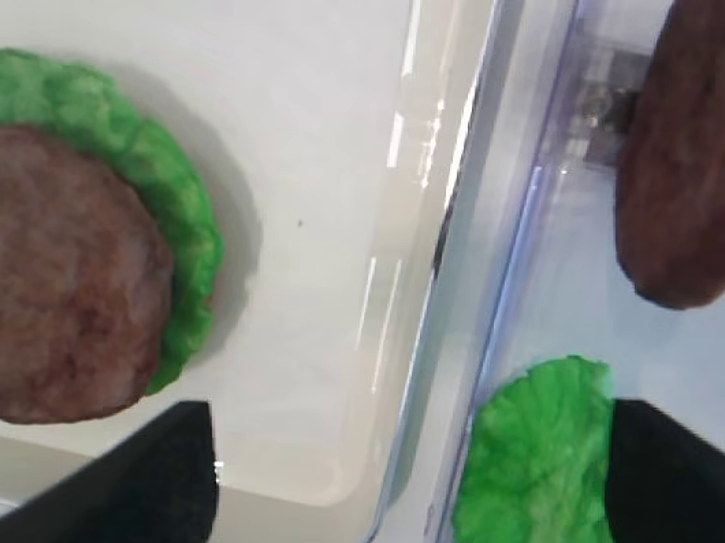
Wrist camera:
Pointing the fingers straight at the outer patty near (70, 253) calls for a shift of 9.6cm to the left and 1.2cm up.
